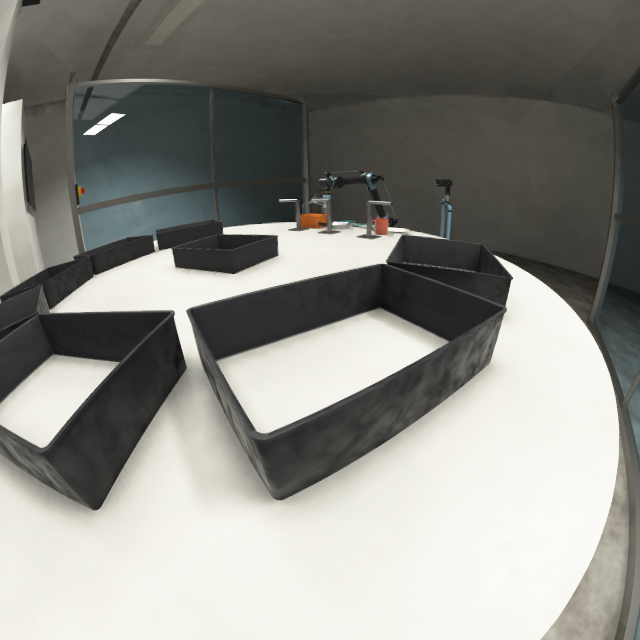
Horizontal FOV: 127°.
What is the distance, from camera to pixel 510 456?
269 mm

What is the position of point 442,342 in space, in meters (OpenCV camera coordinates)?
(0.234, 0.043, 0.517)

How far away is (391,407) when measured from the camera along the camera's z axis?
29.0 cm

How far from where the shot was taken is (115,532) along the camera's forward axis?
186mm

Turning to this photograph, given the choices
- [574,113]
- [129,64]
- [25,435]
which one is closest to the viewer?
[25,435]

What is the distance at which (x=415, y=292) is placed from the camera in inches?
22.22

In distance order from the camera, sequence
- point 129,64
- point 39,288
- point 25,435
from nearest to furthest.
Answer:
point 25,435 → point 39,288 → point 129,64

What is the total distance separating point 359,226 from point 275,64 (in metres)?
4.390

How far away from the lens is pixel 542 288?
79.7 centimetres

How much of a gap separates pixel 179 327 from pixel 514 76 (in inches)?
240.98

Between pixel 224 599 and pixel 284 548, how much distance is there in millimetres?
75

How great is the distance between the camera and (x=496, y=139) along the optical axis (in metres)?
4.523

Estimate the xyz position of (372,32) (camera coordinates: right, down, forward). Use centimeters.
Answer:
(73.0, -399.7, 254.5)

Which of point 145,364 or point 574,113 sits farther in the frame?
point 574,113

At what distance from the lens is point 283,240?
1.480 m

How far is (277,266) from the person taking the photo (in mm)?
1013

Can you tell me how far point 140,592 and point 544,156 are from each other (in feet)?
23.416

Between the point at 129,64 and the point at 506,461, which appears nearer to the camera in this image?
the point at 506,461

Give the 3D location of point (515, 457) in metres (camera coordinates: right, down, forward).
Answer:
(0.237, 0.166, 0.266)

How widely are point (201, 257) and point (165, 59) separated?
4.520 meters

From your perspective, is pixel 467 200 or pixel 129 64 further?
pixel 467 200

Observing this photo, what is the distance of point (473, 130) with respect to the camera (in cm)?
474.9

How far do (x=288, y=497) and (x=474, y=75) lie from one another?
20.652ft
